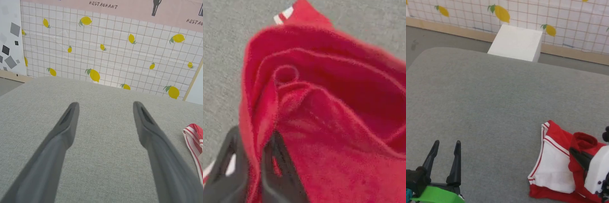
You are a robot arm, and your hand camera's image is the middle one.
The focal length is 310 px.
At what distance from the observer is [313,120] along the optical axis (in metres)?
0.180

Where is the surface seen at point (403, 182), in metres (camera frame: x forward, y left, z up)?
(0.174, -0.050, -0.042)

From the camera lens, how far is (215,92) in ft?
0.761

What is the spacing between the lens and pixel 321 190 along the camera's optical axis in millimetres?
176

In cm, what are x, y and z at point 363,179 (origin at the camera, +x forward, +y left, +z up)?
(17.8, -3.1, -4.2)

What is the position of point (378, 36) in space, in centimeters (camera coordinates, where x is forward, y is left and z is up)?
(21.7, -4.7, 4.2)

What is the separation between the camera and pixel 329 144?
7.28 inches

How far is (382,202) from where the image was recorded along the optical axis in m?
0.173

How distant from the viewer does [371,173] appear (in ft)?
0.585

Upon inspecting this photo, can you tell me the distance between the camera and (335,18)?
23.1cm

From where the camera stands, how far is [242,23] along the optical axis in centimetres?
25.0

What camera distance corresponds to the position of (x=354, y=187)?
6.97 inches
